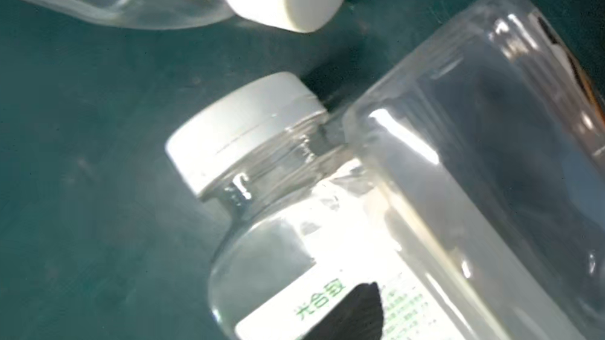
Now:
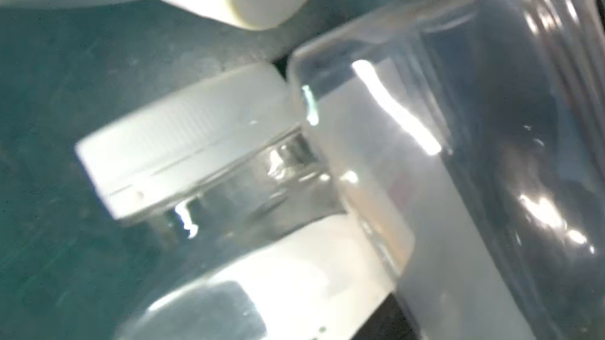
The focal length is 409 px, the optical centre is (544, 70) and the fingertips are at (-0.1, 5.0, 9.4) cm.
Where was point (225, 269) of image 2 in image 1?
[278, 217]
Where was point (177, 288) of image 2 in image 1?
[247, 232]
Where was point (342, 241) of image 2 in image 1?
[363, 193]
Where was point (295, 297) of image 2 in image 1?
[333, 233]
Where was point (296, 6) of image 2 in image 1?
[331, 12]
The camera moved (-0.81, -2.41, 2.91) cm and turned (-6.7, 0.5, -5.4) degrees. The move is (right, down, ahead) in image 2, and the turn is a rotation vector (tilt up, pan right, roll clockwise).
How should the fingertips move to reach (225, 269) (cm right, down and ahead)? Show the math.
Same point in image 1: (278, 217)
Lens distortion: small
With the camera's turn undone = (278, 217) rotated by (6.7, -0.5, 5.4) degrees = (271, 141)
Shift in y = 141 - 269 = -128 px
Pixels from centre = 141 - 70 = 71 px
Depth = (focal length * move down - pixels from centre * move ahead) / shift = (409 * (-2.41) - 71 * 2.91) / (-128) = (-985.69 - 206.61) / (-128) = -1192.3 / (-128) = 9.3 cm
Right of the camera ≈ -7.3 cm
Down from the camera ≈ 4.3 cm
Offset = (right, down, depth) - fingertips = (-7.3, 4.3, 9.3) - (-0.1, 5.0, 9.4) = (-7.2, -0.7, -0.1) cm
Between the fingers? no
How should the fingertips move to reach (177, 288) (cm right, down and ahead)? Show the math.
Same point in image 1: (247, 232)
Lens distortion: small
With the camera's turn undone = (247, 232) rotated by (6.7, -0.5, 5.4) degrees = (240, 152)
Shift in y = 152 - 288 = -136 px
Pixels from centre = 152 - 70 = 82 px
Depth = (focal length * move down - pixels from centre * move ahead) / shift = (409 * (-2.41) - 82 * 2.91) / (-136) = (-985.69 - 238.62) / (-136) = -1224.31 / (-136) = 9.0 cm
Right of the camera ≈ -8.1 cm
Down from the camera ≈ 4.5 cm
Offset = (right, down, depth) - fingertips = (-8.1, 4.5, 9.0) - (-0.1, 5.0, 9.4) = (-8.0, -0.5, -0.4) cm
Between the fingers? no
